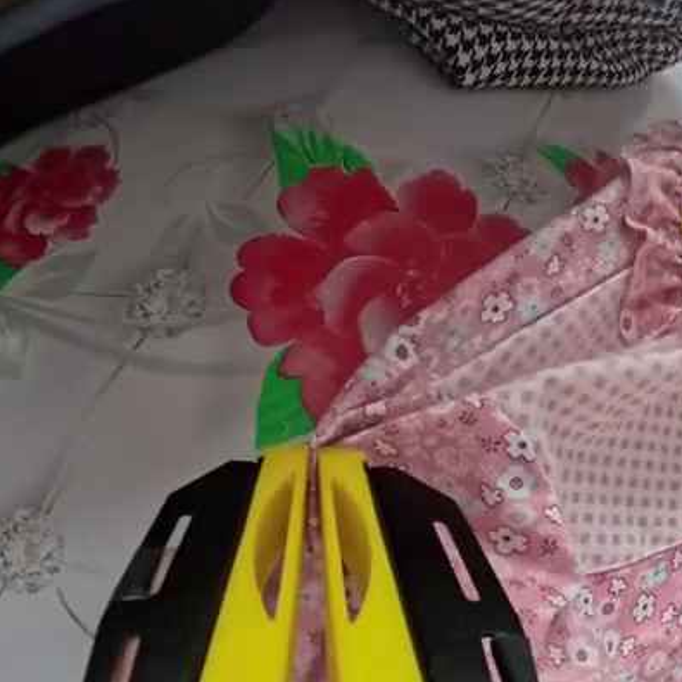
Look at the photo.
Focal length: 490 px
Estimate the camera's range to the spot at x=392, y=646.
approximately 0.066 meters
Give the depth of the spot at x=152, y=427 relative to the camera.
approximately 0.166 meters
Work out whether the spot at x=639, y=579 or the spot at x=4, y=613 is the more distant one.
the spot at x=639, y=579
